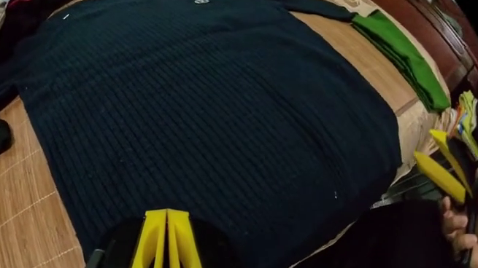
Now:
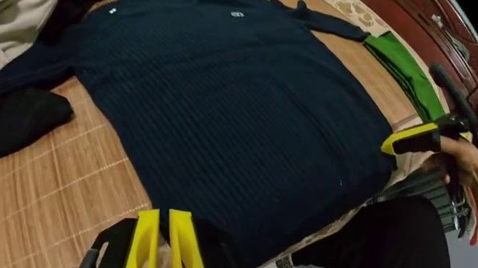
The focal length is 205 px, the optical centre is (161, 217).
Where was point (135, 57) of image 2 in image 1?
[78, 65]
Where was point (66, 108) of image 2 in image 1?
[4, 135]
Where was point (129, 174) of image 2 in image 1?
[60, 208]
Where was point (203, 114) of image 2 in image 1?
[145, 123]
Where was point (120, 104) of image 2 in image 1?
[55, 123]
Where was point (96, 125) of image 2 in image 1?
[32, 151]
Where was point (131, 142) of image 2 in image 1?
[61, 169]
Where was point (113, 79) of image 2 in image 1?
[52, 94]
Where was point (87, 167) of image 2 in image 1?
[21, 201]
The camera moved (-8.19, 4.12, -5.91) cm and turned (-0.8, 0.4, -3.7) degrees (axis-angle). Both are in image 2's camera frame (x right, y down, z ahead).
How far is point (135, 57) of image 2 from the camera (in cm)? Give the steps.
In image 1: (78, 65)
Lens distortion: too large to triangulate
Depth by eye: about 35.4 cm
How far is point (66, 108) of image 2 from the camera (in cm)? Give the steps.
In image 1: (4, 135)
Lens distortion: too large to triangulate
Depth by eye: about 32.1 cm
